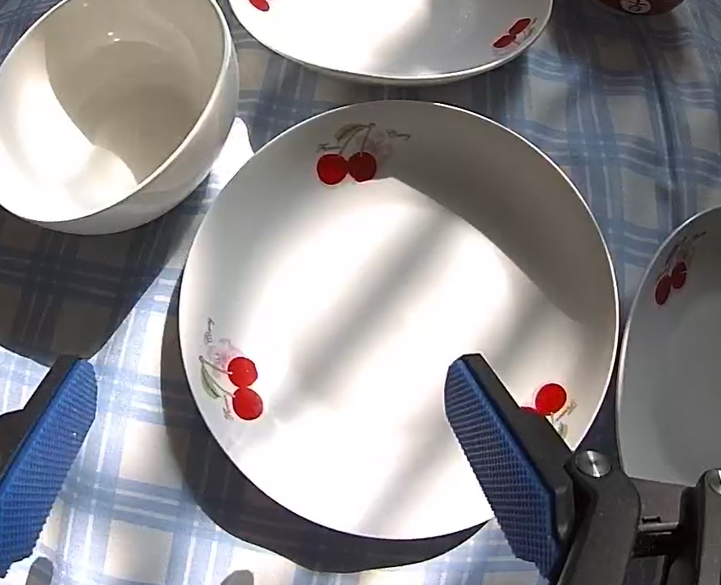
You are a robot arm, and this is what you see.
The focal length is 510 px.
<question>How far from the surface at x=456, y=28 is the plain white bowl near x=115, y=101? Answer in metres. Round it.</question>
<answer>0.20</answer>
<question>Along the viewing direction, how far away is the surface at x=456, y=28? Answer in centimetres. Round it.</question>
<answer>26</answer>
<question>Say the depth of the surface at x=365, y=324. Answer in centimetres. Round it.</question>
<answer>23</answer>
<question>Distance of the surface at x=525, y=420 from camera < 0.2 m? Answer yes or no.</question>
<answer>Yes</answer>
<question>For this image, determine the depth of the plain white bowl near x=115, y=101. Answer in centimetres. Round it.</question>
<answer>25</answer>
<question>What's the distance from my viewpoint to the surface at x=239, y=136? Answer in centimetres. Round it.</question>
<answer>24</answer>
